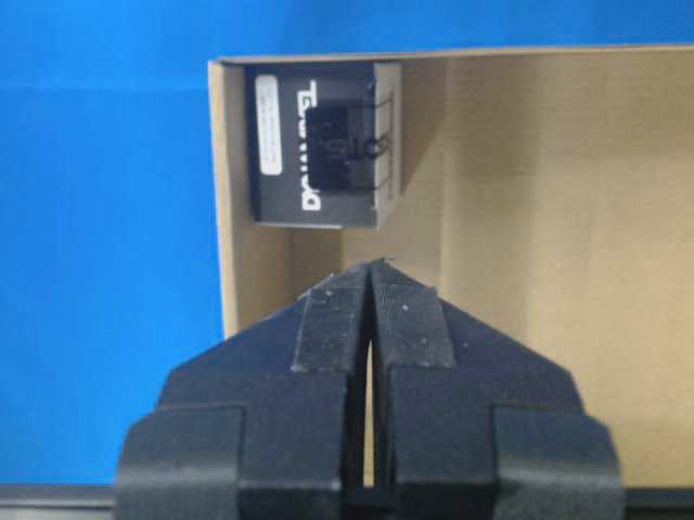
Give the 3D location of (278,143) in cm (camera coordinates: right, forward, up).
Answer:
(-2.3, 25.5, 4.6)

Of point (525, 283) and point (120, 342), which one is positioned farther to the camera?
point (120, 342)

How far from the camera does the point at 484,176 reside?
11.55 inches

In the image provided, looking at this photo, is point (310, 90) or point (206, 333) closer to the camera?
point (310, 90)

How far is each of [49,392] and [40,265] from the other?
0.072 metres

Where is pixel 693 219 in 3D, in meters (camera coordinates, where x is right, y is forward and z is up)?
(0.139, 0.280, 0.020)

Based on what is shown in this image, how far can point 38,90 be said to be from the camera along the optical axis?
32.8 centimetres

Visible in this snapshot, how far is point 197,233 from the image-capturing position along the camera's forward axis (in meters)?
0.331

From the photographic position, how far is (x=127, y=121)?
323 millimetres

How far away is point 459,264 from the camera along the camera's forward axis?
0.307 meters

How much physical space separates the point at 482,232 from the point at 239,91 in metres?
0.118

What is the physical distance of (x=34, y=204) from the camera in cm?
34.7

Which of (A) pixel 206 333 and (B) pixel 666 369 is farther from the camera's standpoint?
(A) pixel 206 333

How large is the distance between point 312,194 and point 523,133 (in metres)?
0.092

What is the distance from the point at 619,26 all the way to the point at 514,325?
0.128 m

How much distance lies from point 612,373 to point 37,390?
11.48 inches

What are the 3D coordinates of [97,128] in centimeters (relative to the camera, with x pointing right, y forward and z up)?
(-11.4, 32.7, 6.6)

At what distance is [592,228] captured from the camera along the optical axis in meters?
0.290

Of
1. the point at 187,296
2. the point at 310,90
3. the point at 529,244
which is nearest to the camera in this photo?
the point at 310,90

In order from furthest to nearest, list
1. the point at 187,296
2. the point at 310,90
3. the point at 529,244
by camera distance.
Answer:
the point at 187,296 → the point at 529,244 → the point at 310,90

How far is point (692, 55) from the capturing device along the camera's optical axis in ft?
0.864

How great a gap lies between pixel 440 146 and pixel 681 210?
0.099 metres

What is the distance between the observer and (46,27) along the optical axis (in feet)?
1.046
